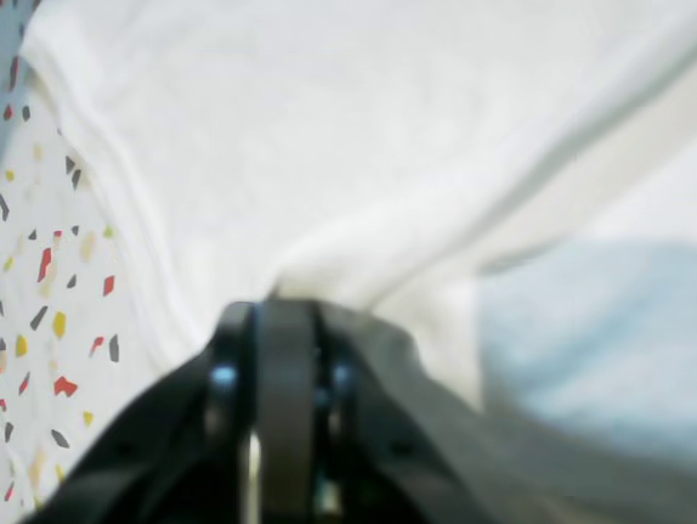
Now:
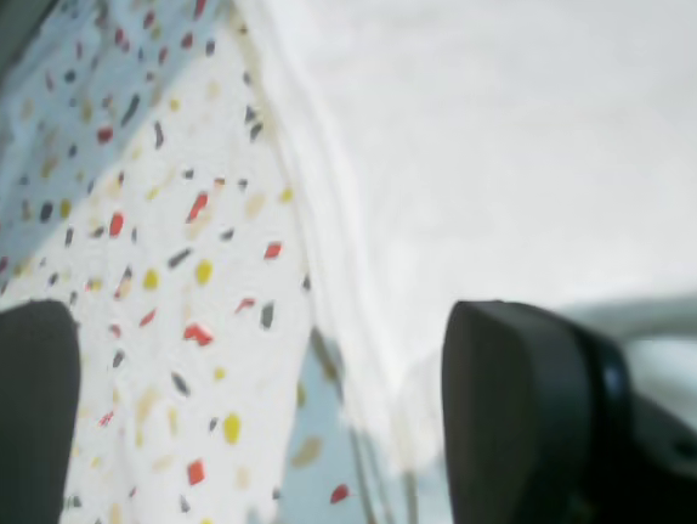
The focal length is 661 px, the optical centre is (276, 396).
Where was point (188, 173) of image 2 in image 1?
[32, 234]
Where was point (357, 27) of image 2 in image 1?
[129, 55]
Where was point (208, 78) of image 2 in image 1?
[31, 141]
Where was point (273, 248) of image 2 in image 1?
[109, 283]
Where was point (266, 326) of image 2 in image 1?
[115, 359]
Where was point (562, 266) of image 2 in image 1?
[329, 220]
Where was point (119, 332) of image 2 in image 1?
[5, 405]
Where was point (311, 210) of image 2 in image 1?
[124, 238]
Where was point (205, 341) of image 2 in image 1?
[71, 389]
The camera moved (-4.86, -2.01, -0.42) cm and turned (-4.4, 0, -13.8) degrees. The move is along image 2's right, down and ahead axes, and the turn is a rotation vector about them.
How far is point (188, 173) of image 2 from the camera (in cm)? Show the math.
Same point in image 1: (32, 234)
Lens distortion: small
Without the rotation = (32, 234) rotated by (4.4, 0, 13.8) degrees = (79, 124)
Shift in x = 79 − 188 = -109 px
Pixels from centre = 79 − 276 = -197 px
Depth = (focal length × move right − pixels from centre × move ahead) / shift = (661 × (-4.86) − (-197) × (-0.42)) / (-109) = (-3212.46 − 82.74) / (-109) = -3295.2 / (-109) = 30.2 cm
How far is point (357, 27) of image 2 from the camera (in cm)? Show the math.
Same point in image 1: (129, 55)
Lens distortion: small
Without the rotation = (129, 55) rotated by (4.4, 0, 13.8) degrees = (218, -39)
Shift in x = 218 − 357 = -139 px
Pixels from centre = 218 − 276 = -58 px
Depth = (focal length × move right − pixels from centre × move ahead) / shift = (661 × (-4.86) − (-58) × (-0.42)) / (-139) = (-3212.46 − 24.36) / (-139) = -3236.82 / (-139) = 23.3 cm
